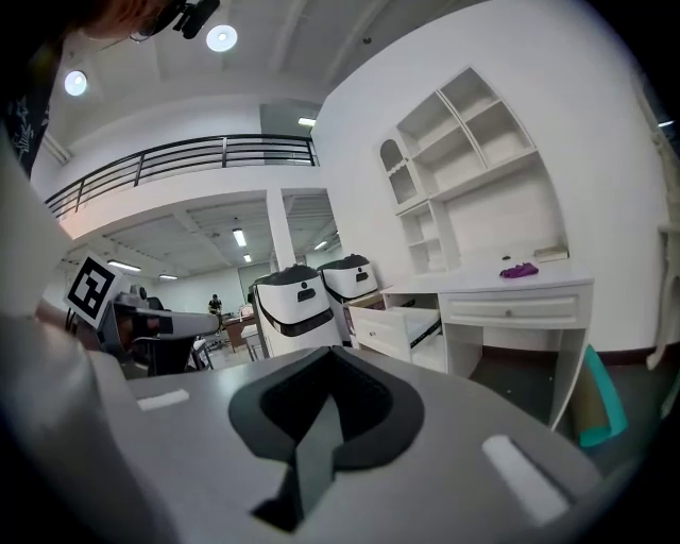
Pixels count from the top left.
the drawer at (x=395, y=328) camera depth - 0.581 m
